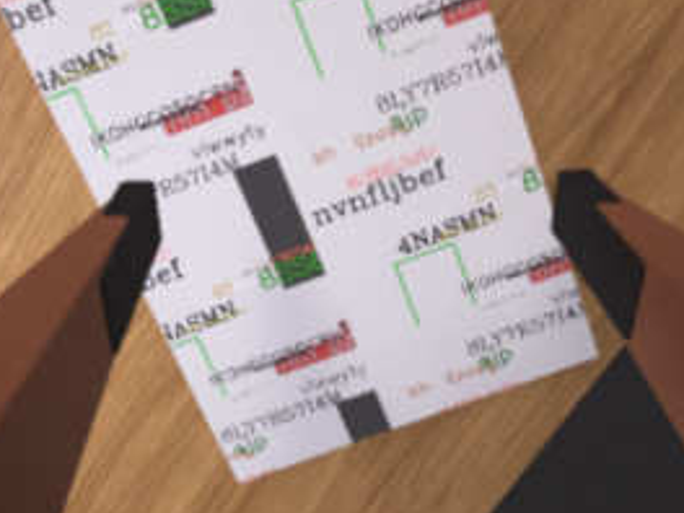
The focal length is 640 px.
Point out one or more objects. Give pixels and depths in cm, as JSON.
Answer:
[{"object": "book", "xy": [304, 125], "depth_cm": 23.0}]

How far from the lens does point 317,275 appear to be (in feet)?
0.839

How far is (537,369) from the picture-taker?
281 mm

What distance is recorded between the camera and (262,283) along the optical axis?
0.256 metres

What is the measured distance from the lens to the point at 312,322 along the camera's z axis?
0.264m
